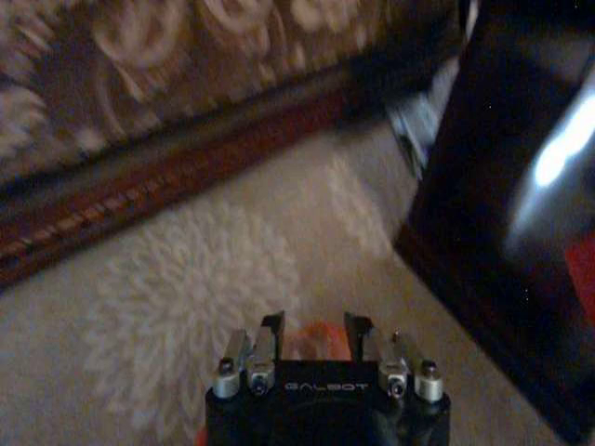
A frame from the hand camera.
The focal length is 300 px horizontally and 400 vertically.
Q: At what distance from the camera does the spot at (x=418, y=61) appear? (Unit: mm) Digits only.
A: 1050
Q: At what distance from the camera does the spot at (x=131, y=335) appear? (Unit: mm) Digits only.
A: 589
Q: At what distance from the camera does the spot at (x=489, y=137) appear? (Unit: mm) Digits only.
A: 523
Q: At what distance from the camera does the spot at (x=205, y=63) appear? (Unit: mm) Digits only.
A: 516
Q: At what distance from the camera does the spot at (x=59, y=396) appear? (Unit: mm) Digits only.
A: 521
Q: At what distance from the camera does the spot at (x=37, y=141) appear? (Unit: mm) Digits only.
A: 415
